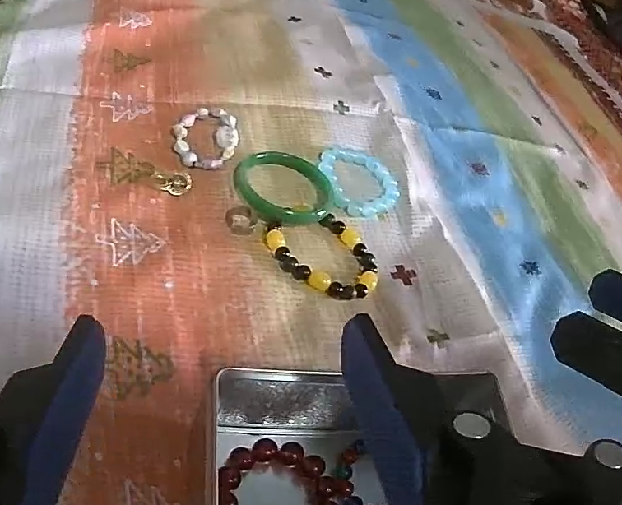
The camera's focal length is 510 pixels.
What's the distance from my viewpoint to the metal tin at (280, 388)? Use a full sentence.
The metal tin at (280, 388) is at a depth of 21.6 centimetres.
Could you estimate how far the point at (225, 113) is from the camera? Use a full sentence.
Seen from the camera, the point at (225, 113) lies at a depth of 39.9 centimetres.
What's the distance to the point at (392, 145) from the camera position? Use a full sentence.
Measured from the camera, the point at (392, 145) is 45.0 centimetres away.
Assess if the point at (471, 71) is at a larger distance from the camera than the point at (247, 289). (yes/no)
yes
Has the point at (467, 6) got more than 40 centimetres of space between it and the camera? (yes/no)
yes
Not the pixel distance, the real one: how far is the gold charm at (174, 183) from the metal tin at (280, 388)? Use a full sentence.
The gold charm at (174, 183) and the metal tin at (280, 388) sit about 18.3 centimetres from each other.
